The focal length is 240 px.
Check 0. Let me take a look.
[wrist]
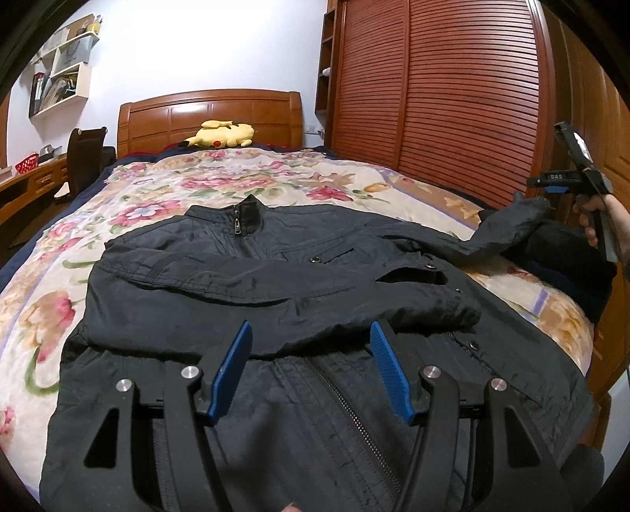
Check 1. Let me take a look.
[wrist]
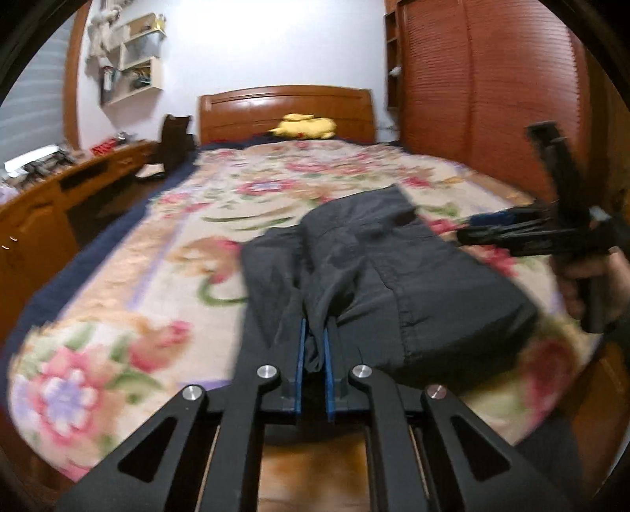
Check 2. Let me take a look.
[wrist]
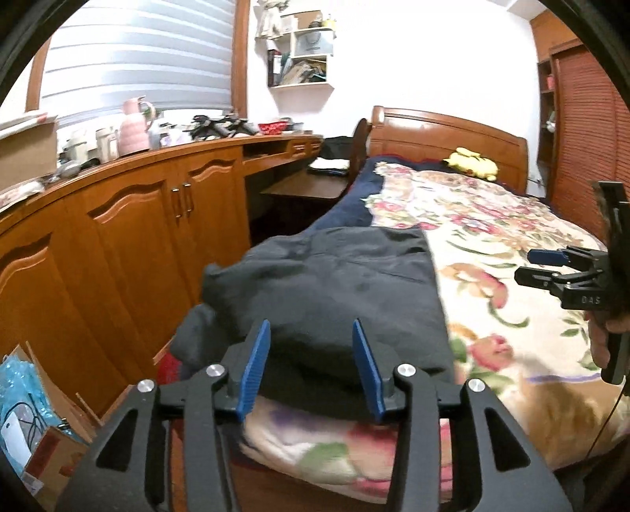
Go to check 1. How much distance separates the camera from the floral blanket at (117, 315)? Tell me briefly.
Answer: Looks like 10.0 in.
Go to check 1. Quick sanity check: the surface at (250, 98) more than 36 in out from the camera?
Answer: yes
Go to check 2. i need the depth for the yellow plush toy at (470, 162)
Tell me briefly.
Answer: About 56.4 in.
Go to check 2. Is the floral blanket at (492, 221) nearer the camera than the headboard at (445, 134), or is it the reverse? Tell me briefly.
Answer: The floral blanket, I think.
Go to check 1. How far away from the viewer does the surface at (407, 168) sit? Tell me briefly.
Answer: Close to 39.4 in.
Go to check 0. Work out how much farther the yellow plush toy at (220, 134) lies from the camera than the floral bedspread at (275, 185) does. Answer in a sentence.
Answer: The yellow plush toy at (220, 134) is 22.9 in farther back.
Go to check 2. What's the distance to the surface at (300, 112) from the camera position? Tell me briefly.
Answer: Roughly 76.4 in.
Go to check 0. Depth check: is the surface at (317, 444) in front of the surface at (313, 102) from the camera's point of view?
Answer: yes
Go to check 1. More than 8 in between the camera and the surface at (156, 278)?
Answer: yes
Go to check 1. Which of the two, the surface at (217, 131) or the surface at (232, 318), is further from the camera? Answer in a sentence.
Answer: It would be the surface at (217, 131).
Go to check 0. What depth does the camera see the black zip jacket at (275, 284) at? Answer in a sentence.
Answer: The camera is 11.4 in from the black zip jacket at (275, 284).
